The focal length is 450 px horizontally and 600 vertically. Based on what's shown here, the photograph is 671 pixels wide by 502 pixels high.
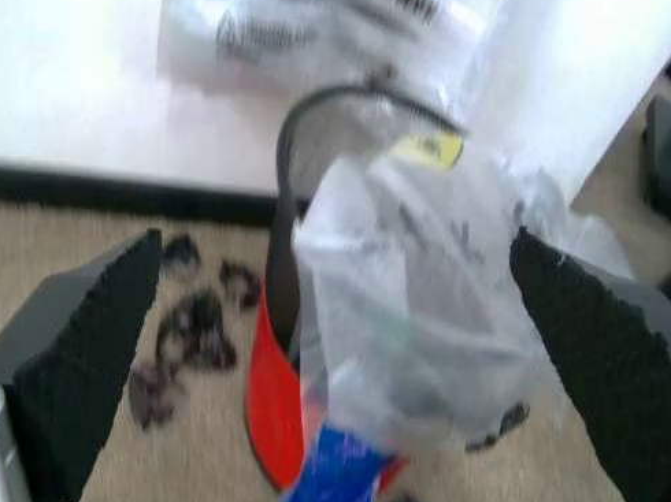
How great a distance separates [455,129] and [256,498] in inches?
13.42

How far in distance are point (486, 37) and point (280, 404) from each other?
32.2 centimetres

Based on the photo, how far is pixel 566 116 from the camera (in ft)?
2.20

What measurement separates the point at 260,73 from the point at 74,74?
213 millimetres

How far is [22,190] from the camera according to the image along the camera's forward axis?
518mm

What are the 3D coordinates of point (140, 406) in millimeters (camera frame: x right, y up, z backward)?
(-206, -124, -454)

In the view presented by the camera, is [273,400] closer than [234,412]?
Yes

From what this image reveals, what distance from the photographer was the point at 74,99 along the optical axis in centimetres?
47.4

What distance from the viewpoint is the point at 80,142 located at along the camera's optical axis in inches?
19.87

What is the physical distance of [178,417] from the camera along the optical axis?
463 millimetres

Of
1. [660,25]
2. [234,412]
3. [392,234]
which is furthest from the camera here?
[660,25]

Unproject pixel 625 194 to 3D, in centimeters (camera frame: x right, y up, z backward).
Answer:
(65.8, 9.6, -107.1)

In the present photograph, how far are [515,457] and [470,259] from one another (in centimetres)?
35.3

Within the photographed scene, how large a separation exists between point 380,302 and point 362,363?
0.094 ft

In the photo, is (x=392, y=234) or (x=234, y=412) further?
(x=234, y=412)

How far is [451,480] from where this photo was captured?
53.6cm

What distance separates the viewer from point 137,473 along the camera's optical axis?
1.376 feet

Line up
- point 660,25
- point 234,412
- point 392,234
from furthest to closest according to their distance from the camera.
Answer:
point 660,25 → point 234,412 → point 392,234

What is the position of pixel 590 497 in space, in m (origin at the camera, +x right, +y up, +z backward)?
(0.319, -0.233, -0.588)

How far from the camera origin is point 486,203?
366 mm

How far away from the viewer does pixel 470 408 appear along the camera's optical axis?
28.8cm

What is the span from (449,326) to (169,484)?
1.000 ft

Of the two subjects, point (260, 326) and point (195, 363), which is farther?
point (195, 363)
